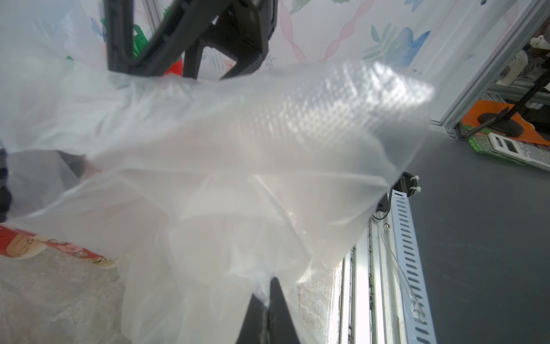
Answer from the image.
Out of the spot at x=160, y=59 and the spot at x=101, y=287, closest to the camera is the spot at x=160, y=59.
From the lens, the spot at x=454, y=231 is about 14.9 in away.
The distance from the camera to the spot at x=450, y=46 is 10.6 in.
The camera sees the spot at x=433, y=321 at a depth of 11.1 in.
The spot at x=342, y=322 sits 10.9 in from the camera.
